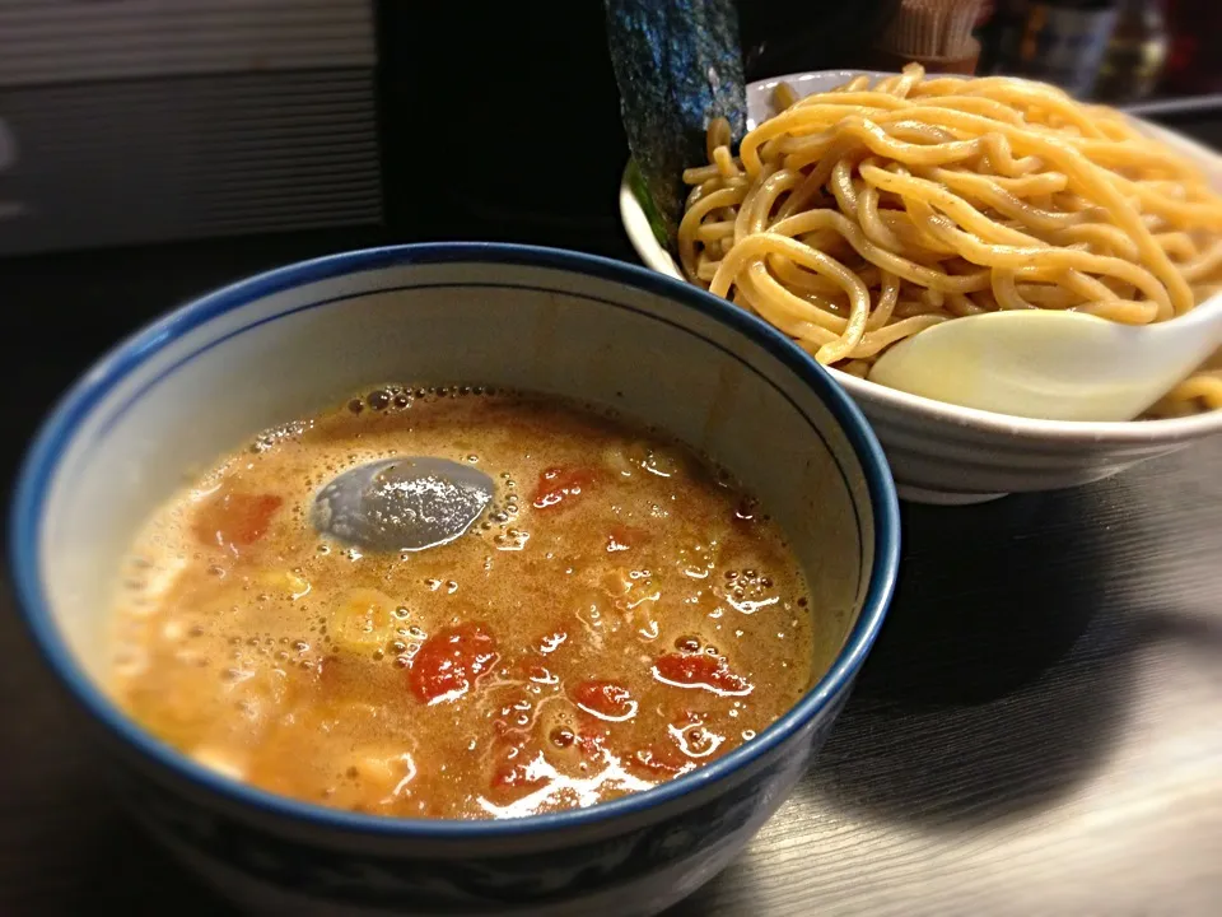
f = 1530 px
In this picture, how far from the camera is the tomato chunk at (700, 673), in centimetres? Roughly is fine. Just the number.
28
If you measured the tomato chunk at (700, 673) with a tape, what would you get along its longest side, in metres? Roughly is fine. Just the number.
0.02
